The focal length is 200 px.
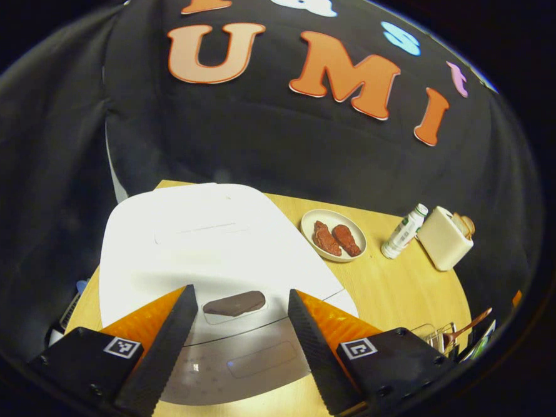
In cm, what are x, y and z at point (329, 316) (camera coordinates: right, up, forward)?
(3.8, -7.9, 11.1)

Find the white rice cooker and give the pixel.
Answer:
(216, 239)

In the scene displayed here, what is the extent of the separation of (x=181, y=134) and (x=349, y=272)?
0.688 metres

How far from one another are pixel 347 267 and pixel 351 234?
13.2cm

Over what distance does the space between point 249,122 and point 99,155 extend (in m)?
0.628

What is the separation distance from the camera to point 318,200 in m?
0.744

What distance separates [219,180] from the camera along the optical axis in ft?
2.277

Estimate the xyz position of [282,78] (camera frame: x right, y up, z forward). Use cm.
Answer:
(3.4, 41.9, 45.9)

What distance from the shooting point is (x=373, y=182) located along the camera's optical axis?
677 mm

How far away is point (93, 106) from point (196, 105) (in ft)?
1.396

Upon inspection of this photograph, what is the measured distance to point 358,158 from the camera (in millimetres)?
618

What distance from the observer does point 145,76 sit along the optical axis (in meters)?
0.419

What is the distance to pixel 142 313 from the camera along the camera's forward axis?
89 millimetres

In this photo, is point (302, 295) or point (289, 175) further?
point (289, 175)

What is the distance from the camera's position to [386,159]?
61.2 centimetres

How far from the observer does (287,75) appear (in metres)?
0.454

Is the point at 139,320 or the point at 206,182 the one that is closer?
the point at 139,320

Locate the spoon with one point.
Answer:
(469, 324)

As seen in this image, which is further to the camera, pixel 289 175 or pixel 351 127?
pixel 289 175
